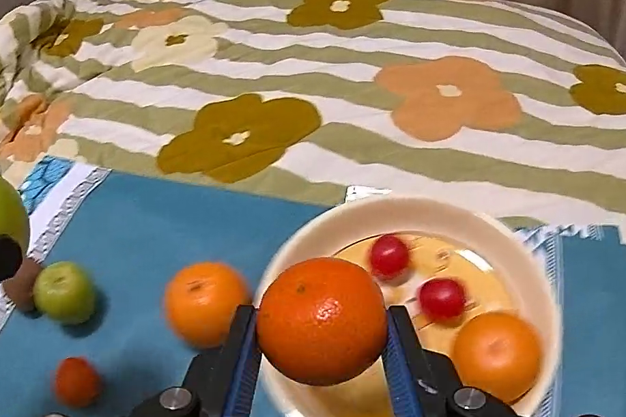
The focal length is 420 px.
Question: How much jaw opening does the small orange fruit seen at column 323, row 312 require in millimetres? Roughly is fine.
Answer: around 34mm

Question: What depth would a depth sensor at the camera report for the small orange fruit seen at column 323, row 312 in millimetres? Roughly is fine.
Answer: around 101mm

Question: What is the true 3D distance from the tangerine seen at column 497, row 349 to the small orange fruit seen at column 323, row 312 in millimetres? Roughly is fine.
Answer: around 159mm

